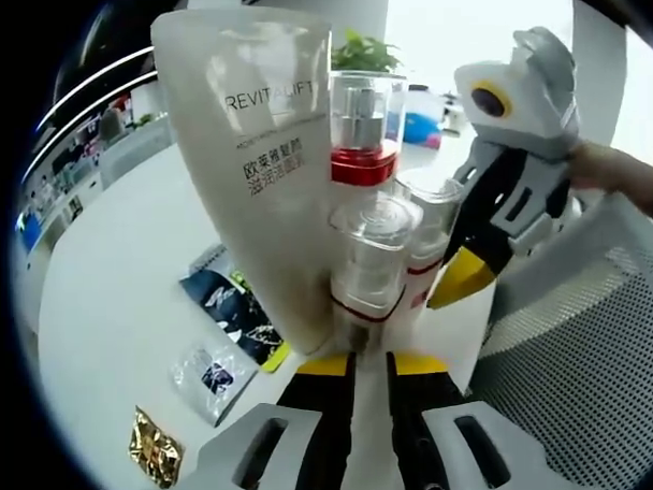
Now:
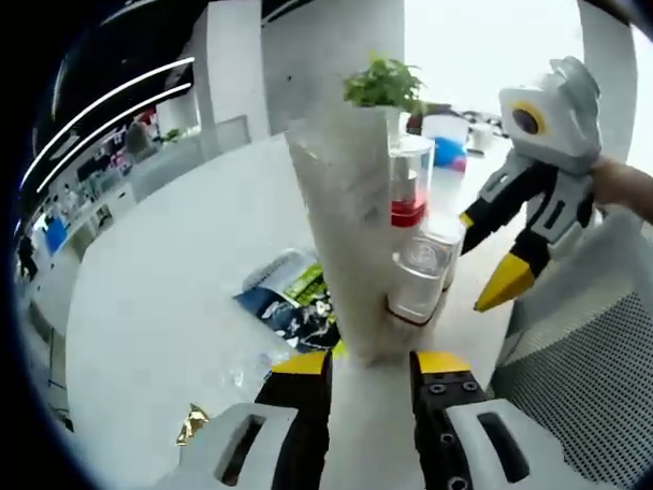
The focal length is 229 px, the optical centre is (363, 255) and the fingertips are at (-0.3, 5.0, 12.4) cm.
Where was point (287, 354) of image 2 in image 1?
[226, 348]
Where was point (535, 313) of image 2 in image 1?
[518, 301]
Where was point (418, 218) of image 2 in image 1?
[383, 176]
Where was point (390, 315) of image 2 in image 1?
[336, 305]
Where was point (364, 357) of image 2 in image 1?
[312, 354]
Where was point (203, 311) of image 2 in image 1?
[151, 299]
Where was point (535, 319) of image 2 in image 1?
[519, 308]
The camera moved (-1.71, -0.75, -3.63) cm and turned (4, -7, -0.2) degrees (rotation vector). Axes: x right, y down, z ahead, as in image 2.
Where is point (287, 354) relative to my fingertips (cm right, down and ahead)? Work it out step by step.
Match in image 1: (226, 348)
Lens distortion: too large to triangulate
Depth by eye ~ 19.2 cm
Right of the camera ~ -7.2 cm
Down from the camera ~ 9.3 cm
Offset = (right, down, depth) - fingertips = (-7.2, 9.3, 19.2) - (-0.3, 5.0, 12.4) = (-6.9, 4.3, 6.8) cm
Is that point where the fingertips would close? no
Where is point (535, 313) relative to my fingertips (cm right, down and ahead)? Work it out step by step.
Match in image 1: (518, 301)
Lens distortion: too large to triangulate
Depth by eye ~ 19.4 cm
Right of the camera ~ 19.0 cm
Down from the camera ~ 6.4 cm
Offset = (right, down, depth) - fingertips = (19.0, 6.4, 19.4) - (-0.3, 5.0, 12.4) = (19.3, 1.4, 7.0) cm
Is that point where the fingertips would close? no
